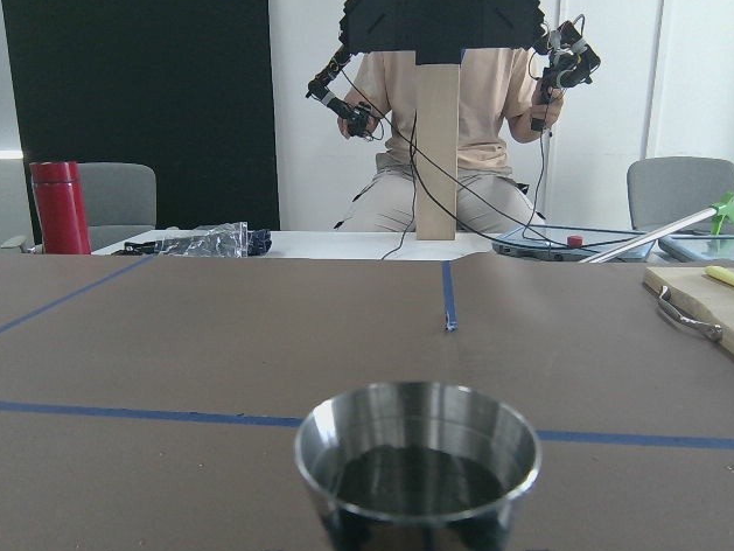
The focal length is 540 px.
How far away from the viewer does the spot at pixel (x=172, y=304) sit? Use a full sentence. -> The estimated depth of the spot at pixel (x=172, y=304) from the camera is 1.8 feet.
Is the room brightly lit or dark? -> Fairly brightly lit
Does the point at (x=419, y=480) lie beyond 0.2 feet of the camera? Write 1 for yes and 0 for no. -> 1
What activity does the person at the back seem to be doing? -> They seem to be operating robot equipment using handheld controllers.
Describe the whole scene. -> A shiny metal cup is close to the camera, in front of a brown tabletop marked with blue tape. Beyond it are a red cylindrical container, a crumpled clear plastic bag, a wooden board and some grey chairs. At the back, a person in a peach-coloured shirt is behind a wooden post, holding black devices with cables.
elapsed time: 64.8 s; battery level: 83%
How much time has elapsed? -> 64.8 s
